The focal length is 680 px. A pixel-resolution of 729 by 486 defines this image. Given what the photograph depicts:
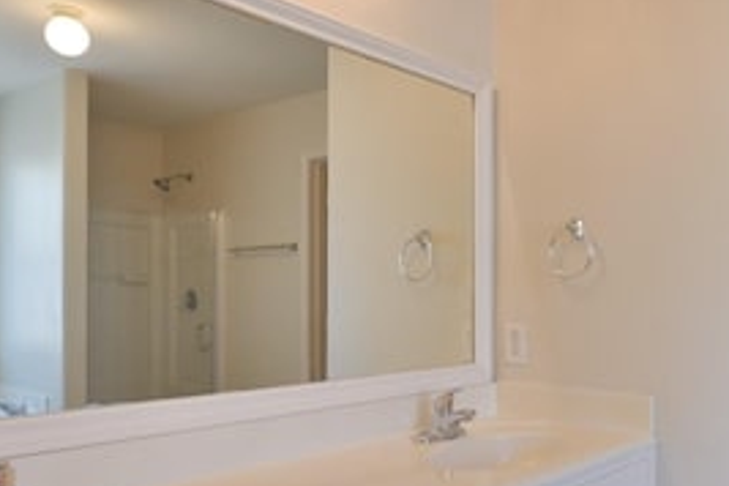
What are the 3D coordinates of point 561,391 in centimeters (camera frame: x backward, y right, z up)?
(-191, 58, -44)

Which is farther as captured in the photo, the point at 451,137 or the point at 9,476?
the point at 451,137

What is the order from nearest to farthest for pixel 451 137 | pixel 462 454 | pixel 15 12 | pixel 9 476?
pixel 9 476 < pixel 15 12 < pixel 462 454 < pixel 451 137

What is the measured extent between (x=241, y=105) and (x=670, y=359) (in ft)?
4.00

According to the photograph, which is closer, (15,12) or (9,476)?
(9,476)

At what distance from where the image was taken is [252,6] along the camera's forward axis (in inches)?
67.1

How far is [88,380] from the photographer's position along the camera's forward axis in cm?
149

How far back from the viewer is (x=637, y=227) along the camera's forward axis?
68.5 inches

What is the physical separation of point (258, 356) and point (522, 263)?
0.82 m

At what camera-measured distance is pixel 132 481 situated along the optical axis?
1460 mm

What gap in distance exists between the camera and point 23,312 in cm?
147

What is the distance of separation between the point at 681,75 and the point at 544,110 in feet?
1.46

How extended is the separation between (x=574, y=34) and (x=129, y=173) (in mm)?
1206

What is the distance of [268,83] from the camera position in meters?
1.77

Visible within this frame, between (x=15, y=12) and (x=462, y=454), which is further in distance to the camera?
(x=462, y=454)

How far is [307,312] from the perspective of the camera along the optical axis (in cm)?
180

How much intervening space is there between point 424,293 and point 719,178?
901mm

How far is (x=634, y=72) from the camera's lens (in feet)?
5.84

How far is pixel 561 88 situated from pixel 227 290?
107 cm

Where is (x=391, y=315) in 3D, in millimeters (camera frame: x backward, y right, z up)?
(-1951, 97, -204)

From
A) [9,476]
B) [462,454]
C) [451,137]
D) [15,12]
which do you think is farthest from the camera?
[451,137]

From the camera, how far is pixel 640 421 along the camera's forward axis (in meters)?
1.69

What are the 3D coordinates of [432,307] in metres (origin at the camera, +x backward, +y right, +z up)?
(-2.05, 0.22, -0.19)
